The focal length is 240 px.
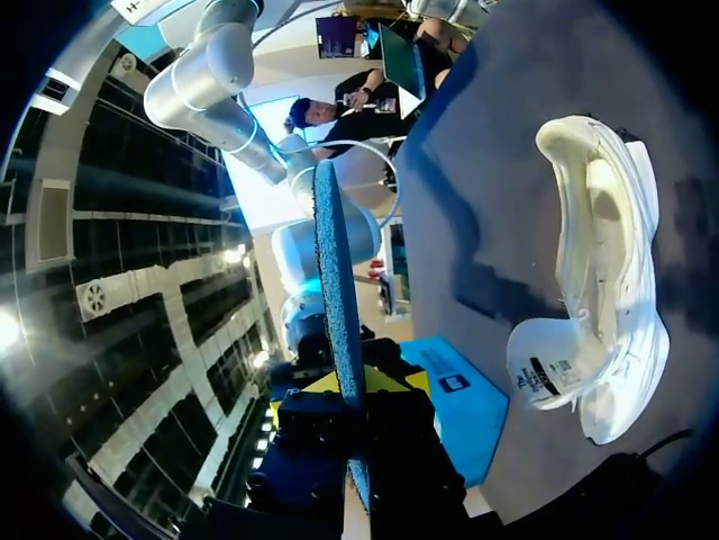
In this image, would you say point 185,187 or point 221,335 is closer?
point 185,187

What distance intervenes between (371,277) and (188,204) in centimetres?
492.5

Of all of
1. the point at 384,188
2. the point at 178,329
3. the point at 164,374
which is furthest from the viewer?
the point at 178,329

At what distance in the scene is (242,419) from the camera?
493.9cm

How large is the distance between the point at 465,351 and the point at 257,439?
22.146 ft

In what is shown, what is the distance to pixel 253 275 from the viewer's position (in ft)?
22.219

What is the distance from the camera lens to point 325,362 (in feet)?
0.689

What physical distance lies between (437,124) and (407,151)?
10.29 inches

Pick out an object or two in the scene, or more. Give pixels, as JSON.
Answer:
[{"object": "shoe", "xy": [601, 293]}, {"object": "insole", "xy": [335, 305]}]

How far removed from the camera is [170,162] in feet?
11.844

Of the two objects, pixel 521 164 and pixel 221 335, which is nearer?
pixel 521 164

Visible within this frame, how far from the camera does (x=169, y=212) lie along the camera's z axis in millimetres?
3696

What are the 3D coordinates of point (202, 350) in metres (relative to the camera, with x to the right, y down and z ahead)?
(-3.465, 1.680, 4.319)

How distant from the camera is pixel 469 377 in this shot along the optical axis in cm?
42.9

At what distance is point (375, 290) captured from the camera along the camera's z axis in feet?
7.994

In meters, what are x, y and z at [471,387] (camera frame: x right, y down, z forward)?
(0.223, 0.220, 0.391)

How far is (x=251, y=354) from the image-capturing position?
6.248 meters

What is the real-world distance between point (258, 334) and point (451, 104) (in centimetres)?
767.1
